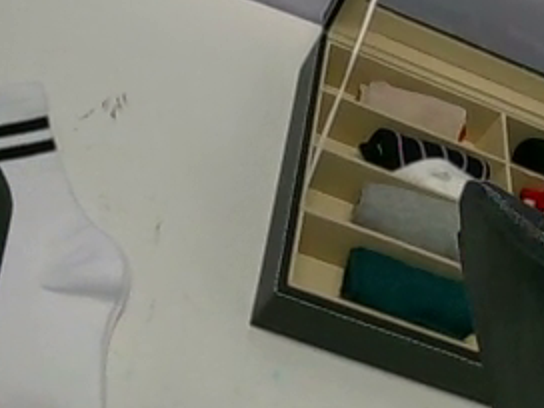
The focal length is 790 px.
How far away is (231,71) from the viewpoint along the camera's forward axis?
0.623m

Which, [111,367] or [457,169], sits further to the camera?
[457,169]

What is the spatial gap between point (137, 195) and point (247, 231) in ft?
0.258

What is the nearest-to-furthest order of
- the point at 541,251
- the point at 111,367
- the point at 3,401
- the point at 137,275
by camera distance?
the point at 541,251, the point at 3,401, the point at 111,367, the point at 137,275

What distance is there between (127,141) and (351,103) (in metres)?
0.169

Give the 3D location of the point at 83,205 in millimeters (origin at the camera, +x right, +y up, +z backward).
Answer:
(-121, 0, -505)

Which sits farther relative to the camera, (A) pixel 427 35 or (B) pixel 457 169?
(A) pixel 427 35

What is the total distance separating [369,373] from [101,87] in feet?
0.892

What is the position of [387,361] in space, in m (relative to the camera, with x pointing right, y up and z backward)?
(0.073, -0.098, -0.513)

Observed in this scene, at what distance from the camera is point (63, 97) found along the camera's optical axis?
21.51 inches

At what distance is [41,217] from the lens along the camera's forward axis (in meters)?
0.483

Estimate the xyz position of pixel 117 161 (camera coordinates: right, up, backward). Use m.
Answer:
(-0.106, 0.030, -0.534)

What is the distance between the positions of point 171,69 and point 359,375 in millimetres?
265

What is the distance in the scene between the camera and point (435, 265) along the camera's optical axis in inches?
20.66

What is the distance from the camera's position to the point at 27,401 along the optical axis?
0.421 m

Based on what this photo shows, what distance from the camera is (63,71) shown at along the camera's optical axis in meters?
0.560

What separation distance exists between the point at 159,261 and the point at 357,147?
0.184m

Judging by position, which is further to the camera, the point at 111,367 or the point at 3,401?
the point at 111,367

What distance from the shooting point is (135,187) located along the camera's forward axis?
52.8 centimetres

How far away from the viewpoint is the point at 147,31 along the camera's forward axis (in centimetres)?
61.5

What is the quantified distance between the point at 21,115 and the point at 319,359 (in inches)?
9.89

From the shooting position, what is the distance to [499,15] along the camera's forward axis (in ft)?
2.092

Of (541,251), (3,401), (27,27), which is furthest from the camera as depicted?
(27,27)
